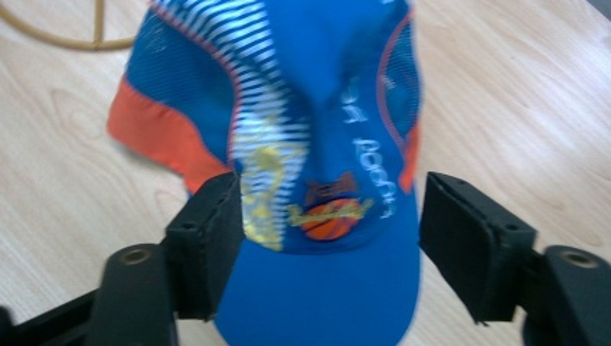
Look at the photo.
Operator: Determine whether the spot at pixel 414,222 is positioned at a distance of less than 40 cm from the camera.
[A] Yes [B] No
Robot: A
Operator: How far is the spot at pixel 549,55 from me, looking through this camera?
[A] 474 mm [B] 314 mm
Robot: B
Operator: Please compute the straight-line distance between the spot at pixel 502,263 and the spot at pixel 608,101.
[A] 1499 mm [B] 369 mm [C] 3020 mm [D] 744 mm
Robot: B
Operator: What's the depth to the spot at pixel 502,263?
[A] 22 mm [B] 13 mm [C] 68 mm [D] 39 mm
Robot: C
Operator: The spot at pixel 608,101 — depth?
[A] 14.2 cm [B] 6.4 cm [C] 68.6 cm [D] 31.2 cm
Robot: D
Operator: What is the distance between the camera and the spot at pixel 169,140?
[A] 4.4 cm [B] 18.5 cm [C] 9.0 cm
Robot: B
